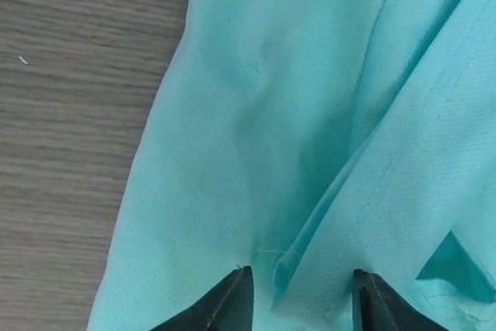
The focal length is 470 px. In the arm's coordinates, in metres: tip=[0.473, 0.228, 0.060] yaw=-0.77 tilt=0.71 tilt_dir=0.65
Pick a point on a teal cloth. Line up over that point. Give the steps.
Teal cloth: at (457, 118)
Going straight down, the gripper lands at: (298, 269)
Offset right in the picture ~ 0.055 m
Offset up in the picture ~ 0.052 m
Picture right, in the arm's axes = (cos(yaw), sin(yaw)) = (cos(-0.77), sin(-0.77)) = (0.718, -0.696)
Picture up, in the arm's axes = (-sin(yaw), cos(yaw)) = (0.696, 0.718)
Move = offset right * picture right + offset up * picture up = 0.055 * (0.718, -0.696) + 0.052 * (0.696, 0.718) = (0.076, -0.001) m
Target = tip + move = (0.473, 0.228) + (0.076, -0.001) = (0.549, 0.227) m
Distance to move = sqrt(0.076**2 + (-0.001)**2) = 0.076 m
Lined up before moving (within 0.02 m)? 0.076 >= 0.02, so no
